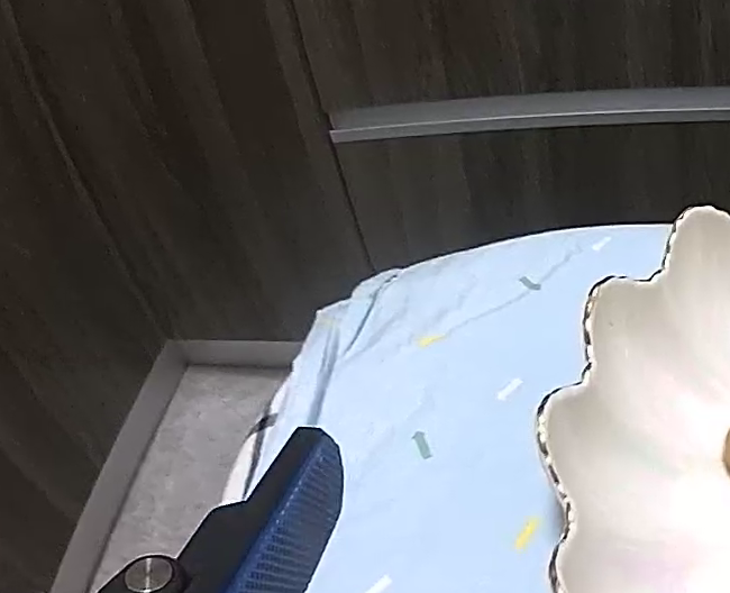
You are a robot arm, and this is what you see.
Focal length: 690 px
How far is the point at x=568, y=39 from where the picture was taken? 57.5 cm
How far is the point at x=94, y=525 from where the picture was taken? 87.5 cm
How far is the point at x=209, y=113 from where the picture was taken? 74.2 cm
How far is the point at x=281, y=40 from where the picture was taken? 65.5 cm
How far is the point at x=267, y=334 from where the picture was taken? 98.4 cm
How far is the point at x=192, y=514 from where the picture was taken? 91.9 cm
